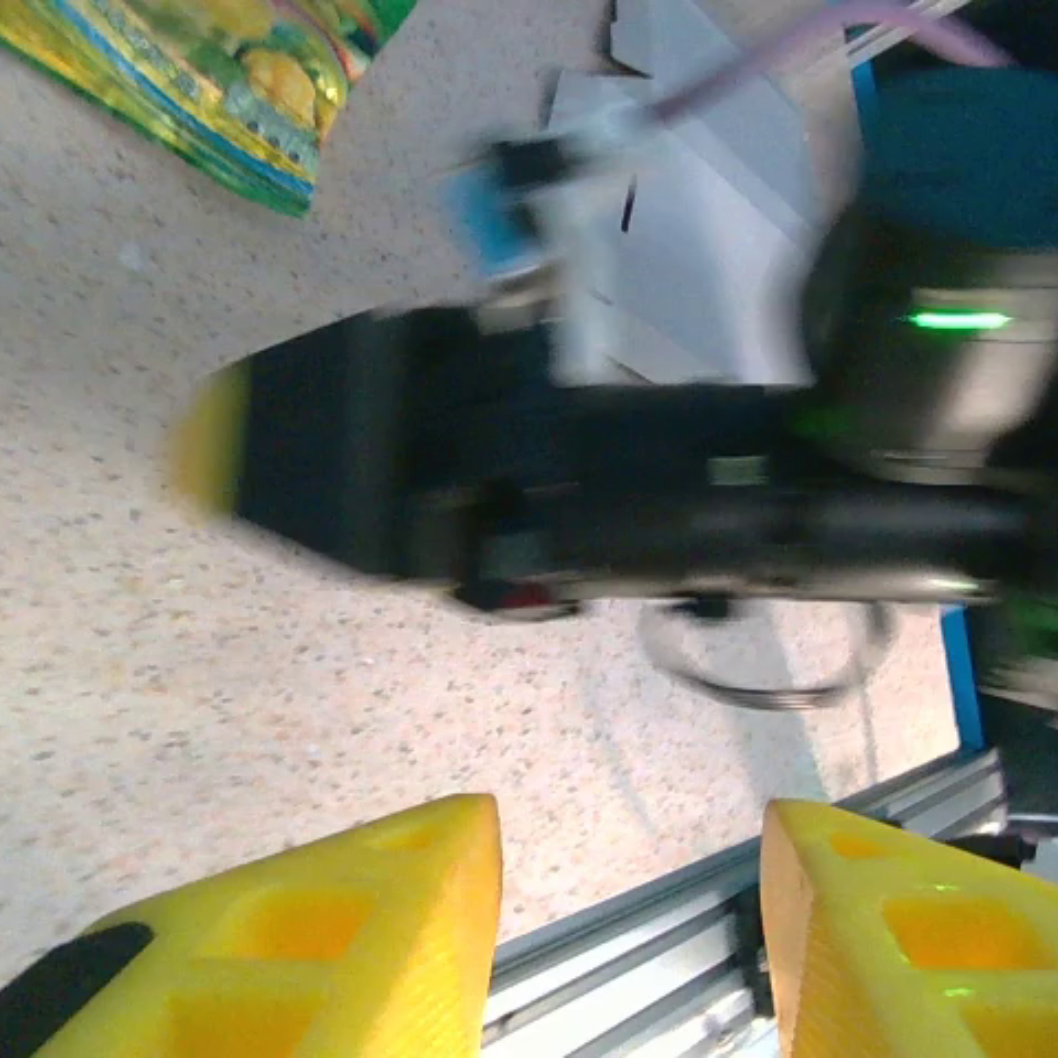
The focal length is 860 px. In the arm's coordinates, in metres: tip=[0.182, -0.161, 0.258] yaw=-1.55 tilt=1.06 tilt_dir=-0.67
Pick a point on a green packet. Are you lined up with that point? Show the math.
Green packet: at (239, 82)
Where the gripper would land, going straight down: (14, 783)
Error right in the picture ~ 0.020 m
Error up in the picture ~ 0.250 m
Picture right, in the arm's axes = (cos(yaw), sin(yaw)) = (cos(-1.55), sin(-1.55)) = (0.021, -1.000)
Picture up, in the arm's axes = (-sin(yaw), cos(yaw)) = (1.000, 0.021)
Move = error right * picture right + error up * picture up = 0.020 * (0.021, -1.000) + 0.250 * (1.000, 0.021) = (0.250, -0.015) m
Goal = tip + move = (0.182, -0.161) + (0.250, -0.015) = (0.432, -0.176) m
Distance to move = sqrt(0.250**2 + (-0.015)**2) = 0.250 m
Lined up (within 0.02 m)? 0.250 >= 0.02, so no
